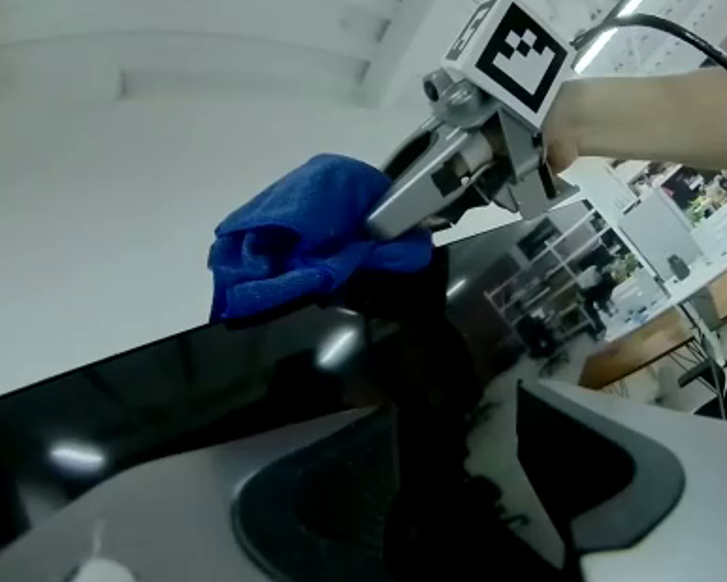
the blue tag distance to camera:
Not in the image.
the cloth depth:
18.4 centimetres.
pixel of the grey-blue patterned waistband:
Not in the image.
